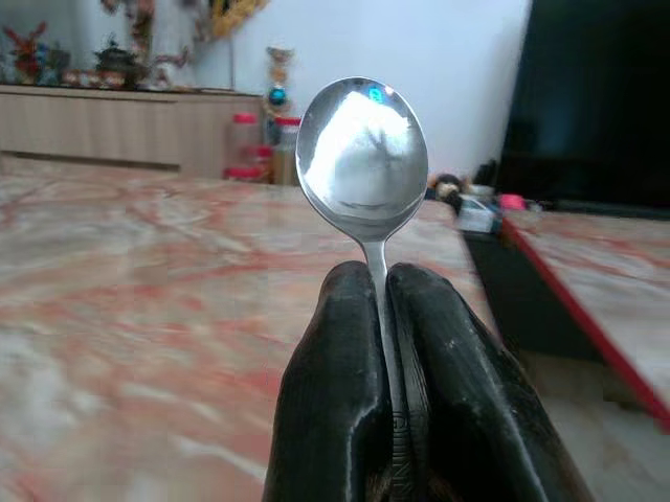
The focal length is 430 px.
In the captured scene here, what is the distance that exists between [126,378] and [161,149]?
90.2 centimetres

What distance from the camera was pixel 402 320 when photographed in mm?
77

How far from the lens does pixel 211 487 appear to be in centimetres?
20.9

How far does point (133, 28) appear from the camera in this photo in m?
1.339

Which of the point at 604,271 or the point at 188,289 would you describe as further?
the point at 604,271

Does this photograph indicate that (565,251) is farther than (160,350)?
Yes

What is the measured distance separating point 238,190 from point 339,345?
0.797m

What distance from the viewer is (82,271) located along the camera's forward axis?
0.438m

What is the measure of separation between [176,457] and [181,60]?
140.1 centimetres

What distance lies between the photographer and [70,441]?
23.1cm

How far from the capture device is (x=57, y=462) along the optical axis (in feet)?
0.715

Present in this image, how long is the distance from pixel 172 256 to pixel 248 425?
0.293 m

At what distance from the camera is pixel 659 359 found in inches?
13.36

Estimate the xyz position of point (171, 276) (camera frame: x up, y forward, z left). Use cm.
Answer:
(-3.5, 44.0, 16.8)

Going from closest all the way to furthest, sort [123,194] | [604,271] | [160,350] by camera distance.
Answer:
1. [160,350]
2. [604,271]
3. [123,194]

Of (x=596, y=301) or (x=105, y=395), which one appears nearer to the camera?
(x=105, y=395)

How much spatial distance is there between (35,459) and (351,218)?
0.727 ft

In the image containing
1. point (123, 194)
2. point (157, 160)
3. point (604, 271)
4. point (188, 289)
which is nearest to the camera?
point (188, 289)

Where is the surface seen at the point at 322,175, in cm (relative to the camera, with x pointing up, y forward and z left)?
(2.0, 12.6, 0.3)

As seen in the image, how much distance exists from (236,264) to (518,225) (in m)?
0.523

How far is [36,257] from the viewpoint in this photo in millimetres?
466

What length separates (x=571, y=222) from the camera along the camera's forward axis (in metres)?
0.819

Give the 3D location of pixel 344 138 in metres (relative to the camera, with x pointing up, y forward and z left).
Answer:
(0.031, 0.127, -0.004)
